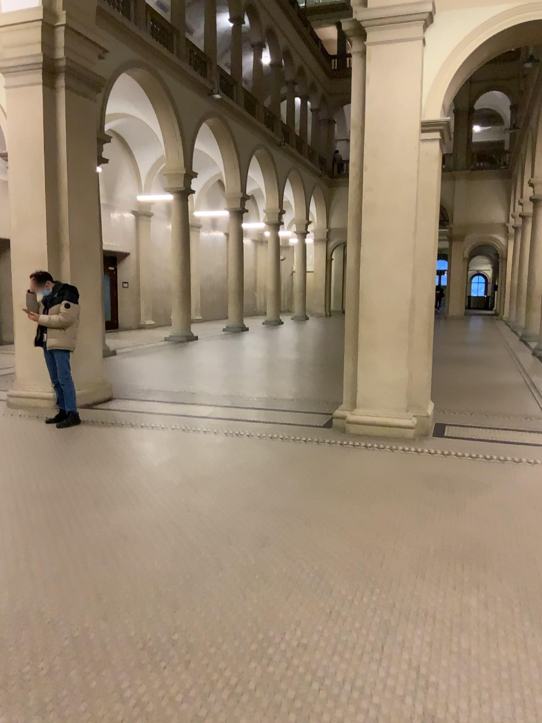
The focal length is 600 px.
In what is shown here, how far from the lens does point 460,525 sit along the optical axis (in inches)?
154

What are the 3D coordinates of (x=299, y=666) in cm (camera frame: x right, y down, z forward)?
(12, 128, 245)

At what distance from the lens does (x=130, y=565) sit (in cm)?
331

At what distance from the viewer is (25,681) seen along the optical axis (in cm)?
236

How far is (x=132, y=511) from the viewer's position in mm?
4094

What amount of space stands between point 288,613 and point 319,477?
6.77 ft

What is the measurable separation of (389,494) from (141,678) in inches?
100

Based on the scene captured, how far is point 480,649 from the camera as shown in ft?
8.47

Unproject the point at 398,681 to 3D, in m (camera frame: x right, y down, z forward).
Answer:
(0.51, 1.29, 2.37)

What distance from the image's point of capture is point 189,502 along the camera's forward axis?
4.27 m

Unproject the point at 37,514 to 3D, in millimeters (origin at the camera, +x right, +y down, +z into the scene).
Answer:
(-1560, 1073, 4012)

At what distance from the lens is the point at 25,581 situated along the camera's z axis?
311cm

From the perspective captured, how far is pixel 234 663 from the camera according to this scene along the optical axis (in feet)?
8.10

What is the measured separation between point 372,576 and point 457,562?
54 cm

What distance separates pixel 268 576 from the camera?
10.5ft
